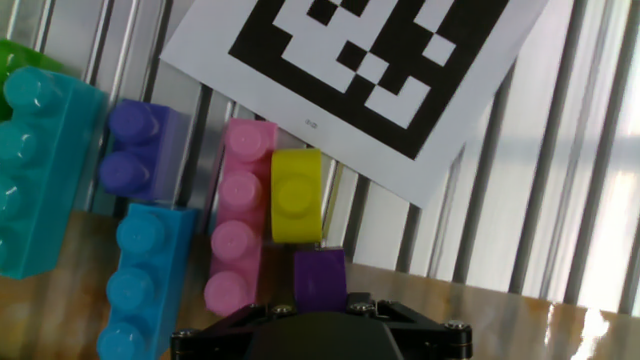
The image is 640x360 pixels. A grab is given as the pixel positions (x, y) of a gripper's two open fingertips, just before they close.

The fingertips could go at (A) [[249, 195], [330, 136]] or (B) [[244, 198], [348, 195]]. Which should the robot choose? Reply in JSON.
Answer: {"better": "B", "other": "blocked"}

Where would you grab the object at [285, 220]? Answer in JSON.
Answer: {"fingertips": [[255, 195], [337, 195]]}

